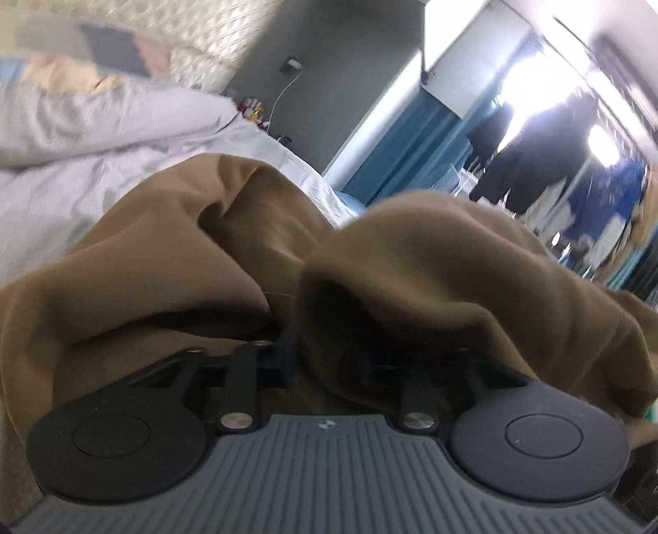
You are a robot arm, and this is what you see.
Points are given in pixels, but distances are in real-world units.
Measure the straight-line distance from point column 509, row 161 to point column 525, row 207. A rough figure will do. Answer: Approx. 27 centimeters
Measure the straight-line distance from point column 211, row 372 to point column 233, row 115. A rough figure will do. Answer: Approx. 71 centimeters
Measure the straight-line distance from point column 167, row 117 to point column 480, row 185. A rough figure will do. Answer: Approx. 136 centimeters
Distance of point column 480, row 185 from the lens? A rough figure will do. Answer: Approx. 132 centimeters
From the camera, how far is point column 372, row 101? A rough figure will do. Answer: Approx. 127 centimeters
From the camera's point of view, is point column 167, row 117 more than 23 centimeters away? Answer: Yes
